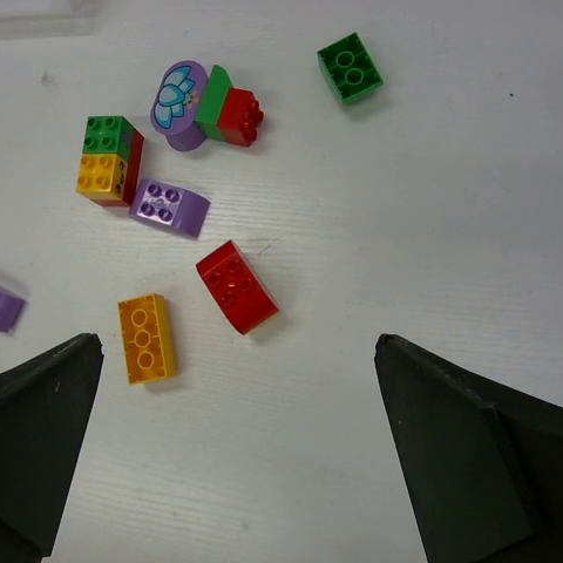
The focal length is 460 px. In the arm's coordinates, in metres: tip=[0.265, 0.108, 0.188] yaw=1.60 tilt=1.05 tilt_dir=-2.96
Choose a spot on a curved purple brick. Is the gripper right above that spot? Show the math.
Curved purple brick: pixel (169, 208)
Going straight down, the gripper lands at: (305, 353)
Offset right in the image ≈ -0.098 m
Offset up in the image ≈ 0.111 m
Image right, in the arm's axes = (cos(yaw), sin(yaw)) = (cos(1.60), sin(1.60)) = (-0.029, 1.000)
Image up, in the arm's axes = (-sin(yaw), cos(yaw)) = (-1.000, -0.029)
Move = offset right × image right + offset up × image up = -0.098 × (-0.029, 1.000) + 0.111 × (-1.000, -0.029) = (-0.108, -0.101) m
Goal = tip + move = (0.265, 0.108) + (-0.108, -0.101) = (0.157, 0.007) m
Distance to move = √((-0.108)² + (-0.101)²) = 0.148 m
Lined up (within 0.02 m)? 0.148 ≥ 0.02, so no
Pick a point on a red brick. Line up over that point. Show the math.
Red brick: pixel (237, 286)
Going straight down, the gripper lands at: (305, 353)
Offset right in the image ≈ -0.040 m
Offset up in the image ≈ 0.044 m
Image right, in the arm's axes = (cos(yaw), sin(yaw)) = (cos(1.60), sin(1.60)) = (-0.029, 1.000)
Image up, in the arm's axes = (-sin(yaw), cos(yaw)) = (-1.000, -0.029)
Move = offset right × image right + offset up × image up = -0.040 × (-0.029, 1.000) + 0.044 × (-1.000, -0.029) = (-0.043, -0.041) m
Goal = tip + move = (0.265, 0.108) + (-0.043, -0.041) = (0.222, 0.067) m
Distance to move = √((-0.043)² + (-0.041)²) = 0.059 m
Lined up before the move (within 0.02 m)? 0.059 ≥ 0.02, so no
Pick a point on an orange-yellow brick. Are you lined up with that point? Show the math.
Orange-yellow brick: pixel (147, 338)
Going straight down, the gripper lands at: (305, 353)
Offset right in the image ≈ -0.118 m
Offset up in the image ≈ 0.011 m
Image right, in the arm's axes = (cos(yaw), sin(yaw)) = (cos(1.60), sin(1.60)) = (-0.029, 1.000)
Image up, in the arm's axes = (-sin(yaw), cos(yaw)) = (-1.000, -0.029)
Move = offset right × image right + offset up × image up = -0.118 × (-0.029, 1.000) + 0.011 × (-1.000, -0.029) = (-0.008, -0.118) m
Goal = tip + move = (0.265, 0.108) + (-0.008, -0.118) = (0.257, -0.010) m
Distance to move = √((-0.008)² + (-0.118)²) = 0.118 m
Lined up (within 0.02 m)? 0.118 ≥ 0.02, so no
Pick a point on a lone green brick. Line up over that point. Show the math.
Lone green brick: pixel (351, 67)
Going straight down, the gripper lands at: (305, 353)
Offset right in the image ≈ 0.042 m
Offset up in the image ≈ 0.208 m
Image right, in the arm's axes = (cos(yaw), sin(yaw)) = (cos(1.60), sin(1.60)) = (-0.029, 1.000)
Image up, in the arm's axes = (-sin(yaw), cos(yaw)) = (-1.000, -0.029)
Move = offset right × image right + offset up × image up = 0.042 × (-0.029, 1.000) + 0.208 × (-1.000, -0.029) = (-0.209, 0.036) m
Goal = tip + move = (0.265, 0.108) + (-0.209, 0.036) = (0.056, 0.144) m
Distance to move = √((-0.209)² + 0.036²) = 0.212 m
Lined up before the move (within 0.02 m)? 0.212 ≥ 0.02, so no
